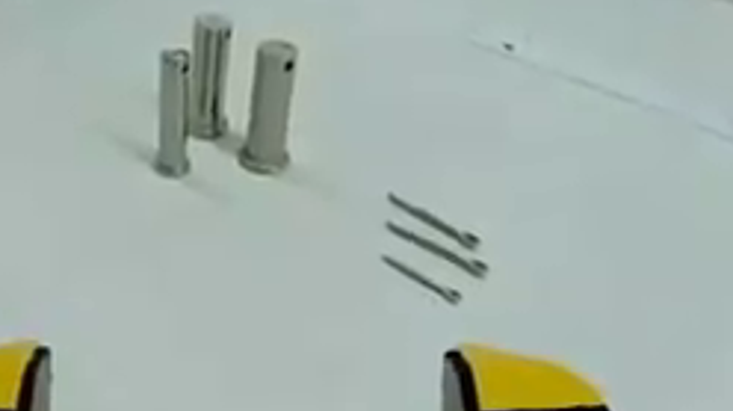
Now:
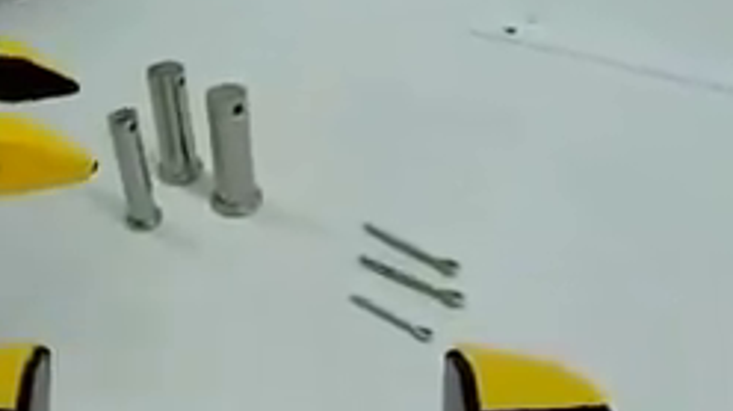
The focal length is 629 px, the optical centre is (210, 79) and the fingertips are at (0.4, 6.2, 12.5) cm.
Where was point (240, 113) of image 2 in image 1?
[289, 71]
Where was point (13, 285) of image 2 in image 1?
[30, 227]
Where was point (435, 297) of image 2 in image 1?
[459, 265]
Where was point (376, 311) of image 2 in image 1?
[404, 271]
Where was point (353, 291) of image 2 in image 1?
[381, 251]
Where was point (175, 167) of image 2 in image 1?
[203, 121]
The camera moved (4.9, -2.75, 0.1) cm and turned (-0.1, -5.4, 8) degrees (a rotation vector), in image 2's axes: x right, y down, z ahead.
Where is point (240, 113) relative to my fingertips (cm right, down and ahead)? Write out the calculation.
Match in image 1: (289, 71)
Lens distortion: small
Corrected for the turn = (289, 71) rotated by (0.1, 5.4, -8) degrees = (348, 54)
Disparity in x = 348 − 240 = 108 px
Pixels from centre = 348 − 210 = 138 px
Depth = (focal length × move right − pixels from centre × move ahead) / disparity = (629 × 4.9 − 138 × 0.1) / 108 = (3082.1 − 13.8) / 108 = 3068.3 / 108 = 28.4 cm
Right of the camera = (x − centre x) × depth / focal length = (240 − 210) × 28.4 / 629 = 1.4 cm
Down from the camera = (y − centre y) × depth / focal length = (113 − 79) × 28.4 / 629 = 1.5 cm
Offset = (right, down, depth) − fingertips = (1.4, 1.5, 28.4) − (0.4, 6.2, 12.5) = (1.0, -4.7, 15.9) cm
Would closing now pinch that exact spot? no
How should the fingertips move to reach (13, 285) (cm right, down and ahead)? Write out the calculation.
Match in image 1: (30, 227)
Lens distortion: too large to triangulate
Depth by eye ≈ 27.5 cm
Right of the camera ≈ -9.3 cm
Down from the camera ≈ 9.7 cm
Offset = (right, down, depth) − fingertips = (-9.3, 9.7, 27.5) − (0.4, 6.2, 12.5) = (-9.7, 3.5, 15.0) cm
Would closing now pinch that exact spot? no
